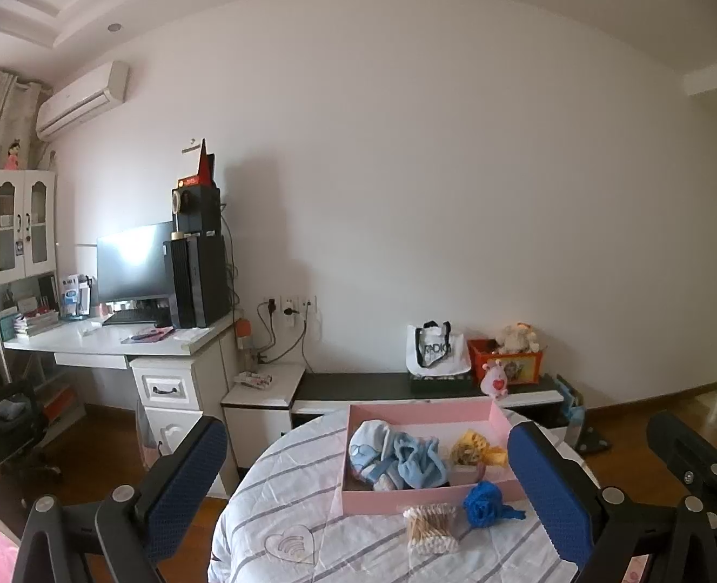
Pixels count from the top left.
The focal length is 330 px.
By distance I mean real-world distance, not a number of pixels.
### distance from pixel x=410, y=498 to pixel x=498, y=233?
around 1.47 m

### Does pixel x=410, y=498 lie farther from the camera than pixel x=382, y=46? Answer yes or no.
no

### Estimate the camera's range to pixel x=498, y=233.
around 1.62 m

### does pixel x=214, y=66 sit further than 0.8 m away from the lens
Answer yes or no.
yes

